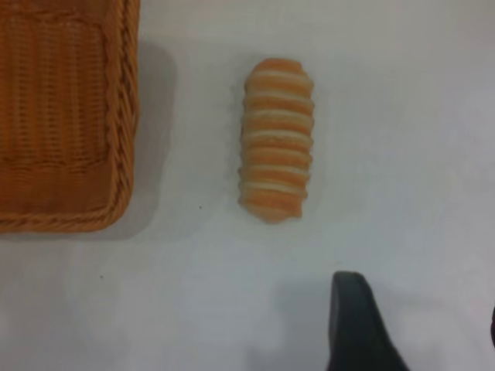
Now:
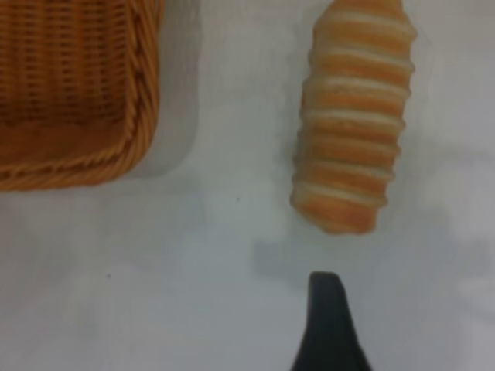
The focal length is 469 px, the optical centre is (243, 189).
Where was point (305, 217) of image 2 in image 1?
[249, 209]
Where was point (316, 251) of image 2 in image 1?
[262, 242]
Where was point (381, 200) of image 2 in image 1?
[302, 191]
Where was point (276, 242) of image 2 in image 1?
[230, 237]
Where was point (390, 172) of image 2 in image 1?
[306, 172]
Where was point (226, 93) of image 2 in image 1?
[186, 132]
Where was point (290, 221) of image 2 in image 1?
[240, 221]
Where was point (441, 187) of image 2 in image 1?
[346, 188]
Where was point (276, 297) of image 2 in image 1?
[234, 281]
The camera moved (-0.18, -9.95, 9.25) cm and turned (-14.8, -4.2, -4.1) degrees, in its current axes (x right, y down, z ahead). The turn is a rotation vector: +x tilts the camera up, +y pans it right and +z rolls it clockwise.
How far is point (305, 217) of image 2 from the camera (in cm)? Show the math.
In image 1: (249, 209)
Lens distortion: small
Corrected for the turn = (249, 209) rotated by (14.8, 4.2, 4.1) degrees = (287, 88)
Disparity in y = 88 - 217 = -129 px
Pixels from centre = 88 - 189 = -101 px
Depth = (focal length * move down - pixels from centre * move ahead) / disparity = (469 * (-9.95) - (-101) * 9.25) / (-129) = (-4666.55 - (-934.25)) / (-129) = -3732.3 / (-129) = 28.9 cm
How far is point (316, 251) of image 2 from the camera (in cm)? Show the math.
In image 1: (262, 242)
Lens distortion: small
Corrected for the turn = (262, 242) rotated by (14.8, 4.2, 4.1) degrees = (297, 123)
Disparity in y = 123 - 251 = -128 px
Pixels from centre = 123 - 189 = -66 px
Depth = (focal length * move down - pixels from centre * move ahead) / disparity = (469 * (-9.95) - (-66) * 9.25) / (-128) = (-4666.55 - (-610.5)) / (-128) = -4056.05 / (-128) = 31.7 cm
